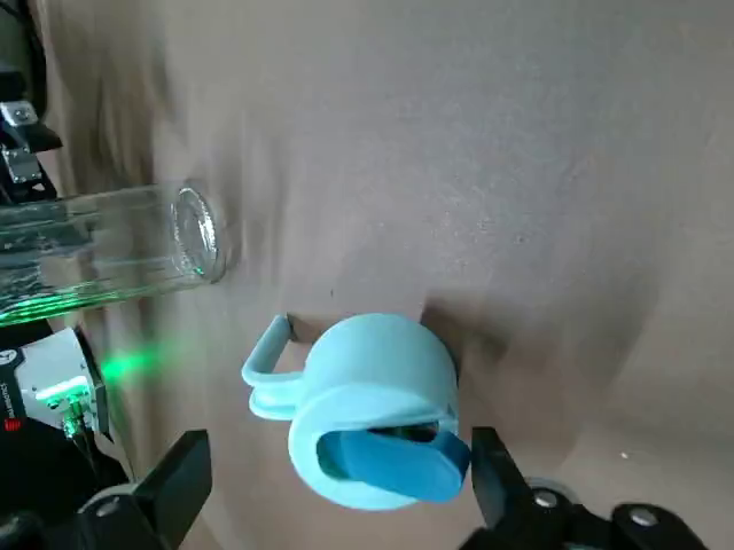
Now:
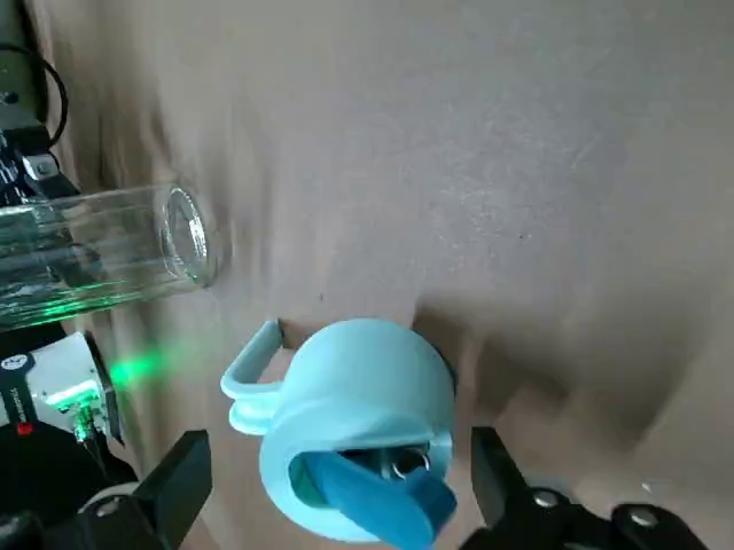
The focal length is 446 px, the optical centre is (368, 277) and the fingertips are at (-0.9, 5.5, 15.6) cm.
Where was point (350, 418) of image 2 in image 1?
[371, 402]
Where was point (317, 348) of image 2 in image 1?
[335, 341]
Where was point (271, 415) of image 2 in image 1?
[295, 401]
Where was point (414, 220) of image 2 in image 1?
[423, 224]
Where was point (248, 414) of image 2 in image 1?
[268, 401]
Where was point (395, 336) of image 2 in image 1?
[407, 329]
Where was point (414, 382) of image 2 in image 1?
[425, 369]
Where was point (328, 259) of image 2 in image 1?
[339, 258]
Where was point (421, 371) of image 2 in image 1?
[430, 360]
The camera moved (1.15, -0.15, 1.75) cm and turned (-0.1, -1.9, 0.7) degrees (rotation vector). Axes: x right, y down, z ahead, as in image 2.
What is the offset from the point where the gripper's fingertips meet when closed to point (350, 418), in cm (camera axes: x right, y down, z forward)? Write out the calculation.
Same point in image 1: (371, 402)
Lens distortion: small
With the camera's turn undone = (371, 402) rotated by (0.1, 1.9, -0.7) degrees = (387, 401)
Shift in x = 387 - 350 = 37 px
Pixels from centre = 387 - 368 = 19 px
Depth = (focal length * move right - pixels from centre * move ahead) / shift = (446 * 1.15 - 19 * 1.75) / 37 = (512.9 - 33.25) / 37 = 479.65 / 37 = 13.0 cm
Right of the camera = (x - centre x) * depth / focal length = (350 - 368) * 13.0 / 446 = -0.5 cm
Down from the camera = (y - centre y) * depth / focal length = (418 - 277) * 13.0 / 446 = 4.1 cm
Offset = (right, down, depth) - fingertips = (-0.5, 4.1, 13.0) - (-0.9, 5.5, 15.6) = (0.4, -1.4, -2.6) cm
Would the fingertips close on that exact spot? maybe
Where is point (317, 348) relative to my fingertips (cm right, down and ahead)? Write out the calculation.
Same point in image 1: (335, 341)
Lens distortion: small
With the camera's turn undone = (335, 341) rotated by (0.1, 1.9, -0.7) degrees = (351, 340)
Shift in x = 351 - 317 = 34 px
Pixels from centre = 351 - 368 = -17 px
Depth = (focal length * move right - pixels from centre * move ahead) / shift = (446 * 1.15 - (-17) * 1.75) / 34 = (512.9 - (-29.75)) / 34 = 542.65 / 34 = 16.0 cm
Right of the camera = (x - centre x) * depth / focal length = (317 - 368) * 16.0 / 446 = -1.8 cm
Down from the camera = (y - centre y) * depth / focal length = (348 - 277) * 16.0 / 446 = 2.5 cm
Offset = (right, down, depth) - fingertips = (-1.8, 2.5, 16.0) - (-0.9, 5.5, 15.6) = (-0.9, -3.0, 0.4) cm
Would the fingertips close on that exact spot? no
